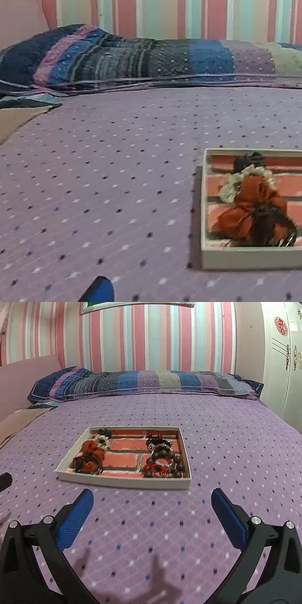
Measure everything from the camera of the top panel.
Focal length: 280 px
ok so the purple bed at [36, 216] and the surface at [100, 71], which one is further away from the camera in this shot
Looks like the surface at [100, 71].
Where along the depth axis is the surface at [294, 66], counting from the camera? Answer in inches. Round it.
Looks like 39 inches.
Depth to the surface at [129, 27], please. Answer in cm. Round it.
164 centimetres.
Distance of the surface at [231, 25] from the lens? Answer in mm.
Its depth is about 1526 millimetres.
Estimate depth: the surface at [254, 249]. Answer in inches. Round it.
Depth: 11 inches.
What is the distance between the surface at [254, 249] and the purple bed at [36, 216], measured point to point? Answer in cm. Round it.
That's roughly 33 centimetres.
